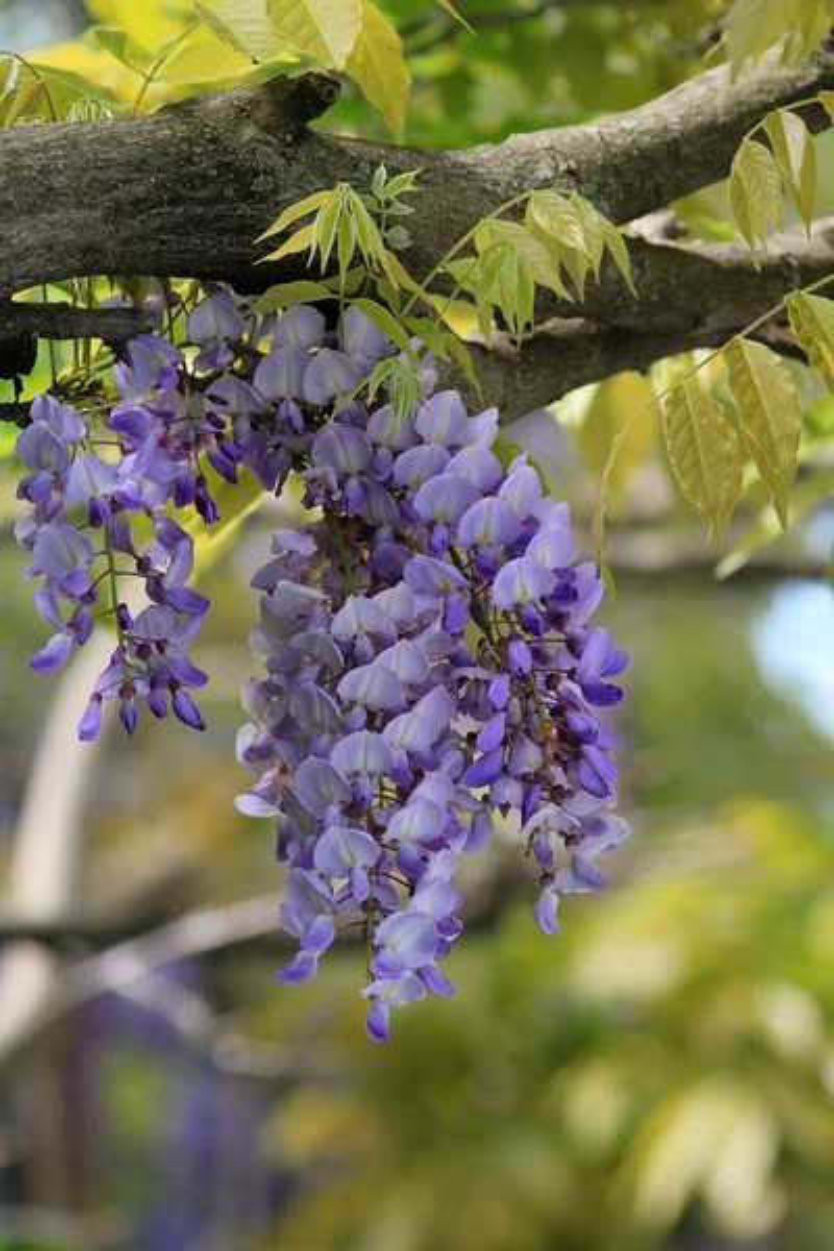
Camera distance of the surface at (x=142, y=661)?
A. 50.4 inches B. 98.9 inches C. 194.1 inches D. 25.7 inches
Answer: D.
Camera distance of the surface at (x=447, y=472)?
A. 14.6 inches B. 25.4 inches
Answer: B.
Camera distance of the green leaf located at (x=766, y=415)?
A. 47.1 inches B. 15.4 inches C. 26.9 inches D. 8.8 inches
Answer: C.
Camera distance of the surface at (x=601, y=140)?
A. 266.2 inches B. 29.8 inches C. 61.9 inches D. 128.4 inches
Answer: B.
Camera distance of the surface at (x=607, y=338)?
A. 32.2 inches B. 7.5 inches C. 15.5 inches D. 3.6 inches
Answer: A.
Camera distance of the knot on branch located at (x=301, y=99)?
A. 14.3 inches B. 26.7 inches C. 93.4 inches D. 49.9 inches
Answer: B.
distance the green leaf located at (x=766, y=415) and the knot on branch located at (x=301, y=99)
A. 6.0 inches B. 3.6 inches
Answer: A.
